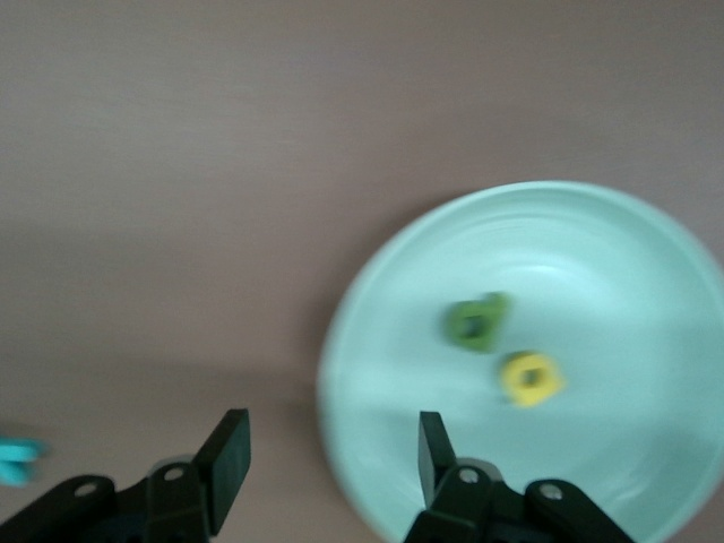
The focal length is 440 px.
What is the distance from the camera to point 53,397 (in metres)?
0.23

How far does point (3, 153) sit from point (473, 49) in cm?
23.5

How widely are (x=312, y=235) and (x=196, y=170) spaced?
2.59 inches

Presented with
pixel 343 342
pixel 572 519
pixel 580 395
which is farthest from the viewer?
pixel 580 395

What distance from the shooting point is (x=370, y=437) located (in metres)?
0.23

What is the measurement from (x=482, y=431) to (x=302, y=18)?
8.94 inches

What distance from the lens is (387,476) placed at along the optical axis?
230mm

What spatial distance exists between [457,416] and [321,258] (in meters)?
0.11

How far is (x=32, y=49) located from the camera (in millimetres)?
208

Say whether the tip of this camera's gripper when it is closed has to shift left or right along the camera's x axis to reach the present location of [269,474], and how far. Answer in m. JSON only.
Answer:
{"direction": "left", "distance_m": 0.040}

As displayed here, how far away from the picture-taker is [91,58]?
0.21 m

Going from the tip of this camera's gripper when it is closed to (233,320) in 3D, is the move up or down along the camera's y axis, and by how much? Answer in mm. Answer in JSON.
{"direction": "up", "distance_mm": 35}

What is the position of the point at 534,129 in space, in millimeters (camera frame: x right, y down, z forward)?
(84, -71, 216)

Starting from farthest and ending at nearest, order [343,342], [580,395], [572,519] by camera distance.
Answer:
[580,395], [343,342], [572,519]

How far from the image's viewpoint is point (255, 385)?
228 mm

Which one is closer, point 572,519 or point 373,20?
point 572,519

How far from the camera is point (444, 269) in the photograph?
0.720 ft

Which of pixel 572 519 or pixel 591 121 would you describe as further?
pixel 591 121

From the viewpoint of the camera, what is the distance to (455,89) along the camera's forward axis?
8.41 inches

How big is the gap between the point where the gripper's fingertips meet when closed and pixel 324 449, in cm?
7.8

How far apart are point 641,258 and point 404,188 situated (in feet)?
0.40

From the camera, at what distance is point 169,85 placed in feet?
0.69

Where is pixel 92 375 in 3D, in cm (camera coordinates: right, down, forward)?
(-14.2, 5.3, 22.6)

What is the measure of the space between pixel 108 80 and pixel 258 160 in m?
0.08

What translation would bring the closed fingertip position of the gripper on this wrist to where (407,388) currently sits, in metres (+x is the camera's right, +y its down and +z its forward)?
(0.033, 0.000, 0.064)

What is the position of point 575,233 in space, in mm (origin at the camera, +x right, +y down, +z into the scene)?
(104, -20, 216)
